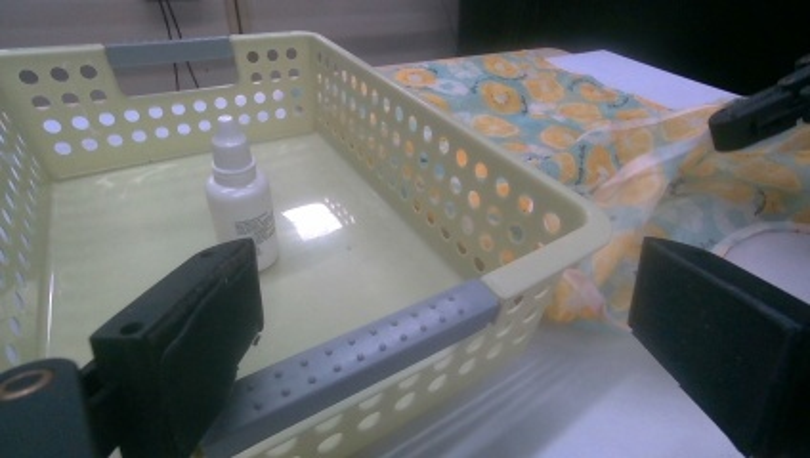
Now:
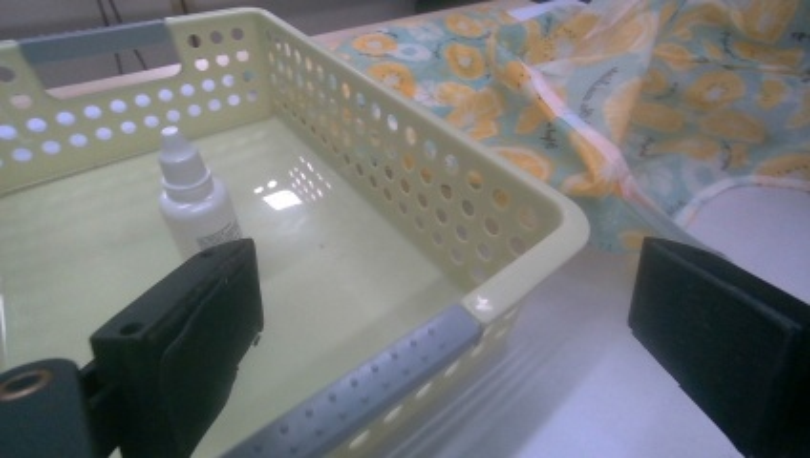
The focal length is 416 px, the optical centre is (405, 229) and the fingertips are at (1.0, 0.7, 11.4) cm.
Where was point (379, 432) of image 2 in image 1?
[389, 417]
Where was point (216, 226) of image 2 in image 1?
[254, 212]
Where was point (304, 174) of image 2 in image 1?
[338, 184]
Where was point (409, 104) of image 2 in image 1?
[445, 116]
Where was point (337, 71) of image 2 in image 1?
[379, 87]
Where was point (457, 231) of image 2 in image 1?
[481, 239]
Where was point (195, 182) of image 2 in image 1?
[241, 168]
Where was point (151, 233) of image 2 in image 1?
[192, 223]
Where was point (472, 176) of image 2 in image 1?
[500, 184]
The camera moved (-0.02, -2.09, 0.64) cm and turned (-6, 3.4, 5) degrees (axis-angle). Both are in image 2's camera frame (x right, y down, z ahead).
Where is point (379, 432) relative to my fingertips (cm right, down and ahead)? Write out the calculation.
In image 1: (389, 417)
Lens distortion: small
Corrected for the turn = (389, 417) rotated by (6, -3.4, -5) degrees = (379, 369)
Shift in y = 369 - 432 = -63 px
Pixels from centre = 369 - 229 = 140 px
Depth = (focal length * move down - pixels from centre * move ahead) / shift = (416 * (-2.09) - 140 * 0.64) / (-63) = (-869.44 - 89.6) / (-63) = -959.04 / (-63) = 15.2 cm
Right of the camera = (x - centre x) * depth / focal length = (379 - 405) * 15.2 / 416 = -0.9 cm
Down from the camera = (y - centre y) * depth / focal length = (432 - 229) * 15.2 / 416 = 7.4 cm
Offset = (right, down, depth) - fingertips = (-0.9, 7.4, 15.2) - (1.0, 0.7, 11.4) = (-1.9, 6.7, 3.8) cm
If I closed now, would that point be between the fingertips? no
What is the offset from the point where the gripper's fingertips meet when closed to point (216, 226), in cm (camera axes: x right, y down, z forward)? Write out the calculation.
In image 1: (254, 212)
Lens distortion: small
Corrected for the turn = (254, 212) rotated by (6, -3.4, -5) degrees = (221, 182)
Shift in y = 182 - 226 = -44 px
Pixels from centre = 182 - 229 = -47 px
Depth = (focal length * move down - pixels from centre * move ahead) / shift = (416 * (-2.09) - (-47) * 0.64) / (-44) = (-869.44 - (-30.08)) / (-44) = -839.36 / (-44) = 19.1 cm
Right of the camera = (x - centre x) * depth / focal length = (216 - 405) * 19.1 / 416 = -8.7 cm
Down from the camera = (y - centre y) * depth / focal length = (226 - 229) * 19.1 / 416 = -0.1 cm
Offset = (right, down, depth) - fingertips = (-8.7, -0.1, 19.1) - (1.0, 0.7, 11.4) = (-9.7, -0.8, 7.7) cm
If I closed now, would that point be between the fingertips? no
